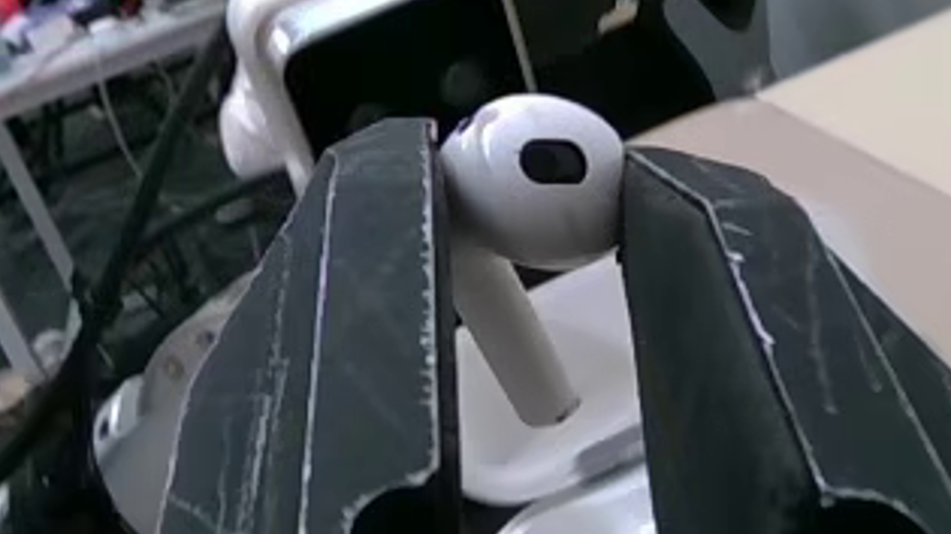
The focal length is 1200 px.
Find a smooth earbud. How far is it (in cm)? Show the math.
Position in the image: (535, 161)
Opposite edges: (524, 264), (537, 98)
Apparent size = sqrt((537 - 524)^2 + (264 - 98)^2) = 167 px
Actual size: about 1.4 cm
Distance from the camera = focal length * actual size / apparent size = 1200 * 1.4 / 167 = 10.1 cm
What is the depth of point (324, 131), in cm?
20.1
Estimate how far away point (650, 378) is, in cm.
8.9
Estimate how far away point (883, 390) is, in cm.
6.6
